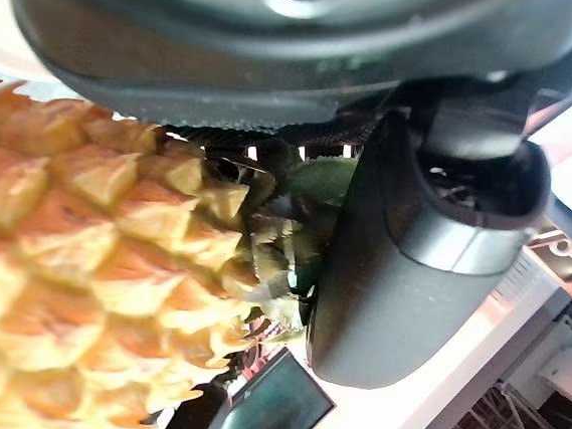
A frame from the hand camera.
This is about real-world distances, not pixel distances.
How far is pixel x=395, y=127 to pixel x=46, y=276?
About 9.6cm
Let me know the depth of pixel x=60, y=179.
About 8.7cm
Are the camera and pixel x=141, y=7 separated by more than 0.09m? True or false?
False
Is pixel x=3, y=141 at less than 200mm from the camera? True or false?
True
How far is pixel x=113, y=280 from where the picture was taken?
About 8.9cm
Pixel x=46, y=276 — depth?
About 8.5cm
